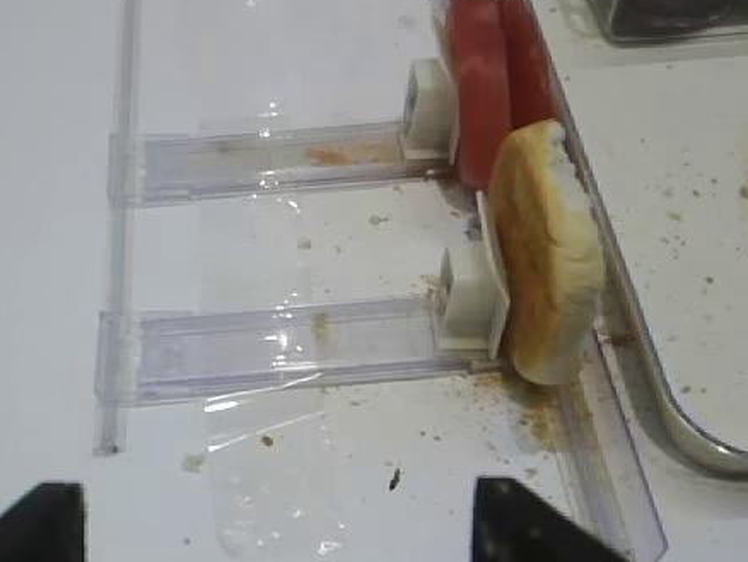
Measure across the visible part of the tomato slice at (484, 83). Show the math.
Actual size: about 1.8 cm
Edge pixels: (458, 86), (508, 82)
Apparent size = sqrt((508 - 458)^2 + (86 - 82)^2) = 50 px
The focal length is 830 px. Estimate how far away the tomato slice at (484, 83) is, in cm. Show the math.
Depth = focal length * actual size / apparent size = 830 * 1.8 / 50 = 29.9 cm
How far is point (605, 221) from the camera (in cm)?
35.2
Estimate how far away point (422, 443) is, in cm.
30.2
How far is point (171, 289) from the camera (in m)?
0.35
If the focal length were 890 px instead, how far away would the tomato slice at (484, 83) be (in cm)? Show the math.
Depth = focal length * actual size / apparent size = 890 * 1.8 / 50 = 32.0 cm
